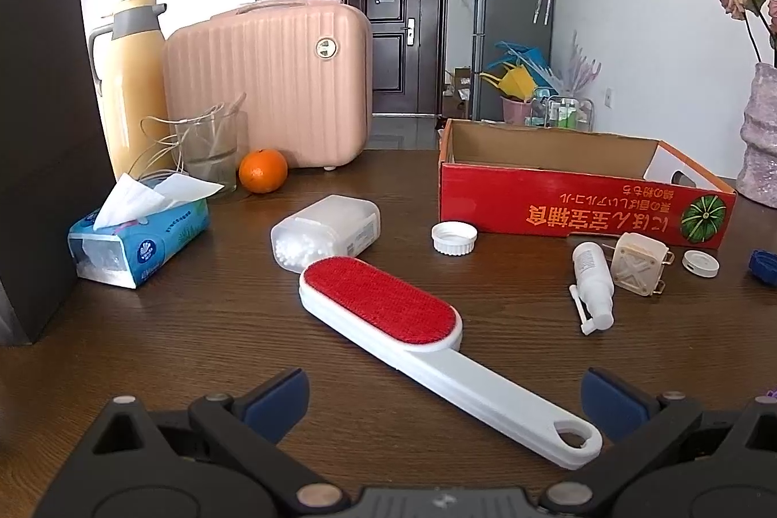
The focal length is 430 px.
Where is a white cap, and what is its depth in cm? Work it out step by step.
Pixel: (454, 239)
Edge pixels: (432, 238), (476, 238)
Size in the image = 476 − 432 = 44 px
Actual size ≈ 3.9 cm
Distance = focal length × actual size / size in the image = 430 × 3.9 / 44 = 38.1 cm
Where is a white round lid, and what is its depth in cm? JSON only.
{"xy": [698, 263], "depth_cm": 37.3}
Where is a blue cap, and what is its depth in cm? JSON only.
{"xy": [765, 265], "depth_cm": 35.6}
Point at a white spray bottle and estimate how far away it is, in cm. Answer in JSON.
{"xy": [593, 288], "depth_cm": 30.4}
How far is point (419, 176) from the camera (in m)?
0.57
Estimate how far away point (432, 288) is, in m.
0.34
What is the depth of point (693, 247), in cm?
42.0
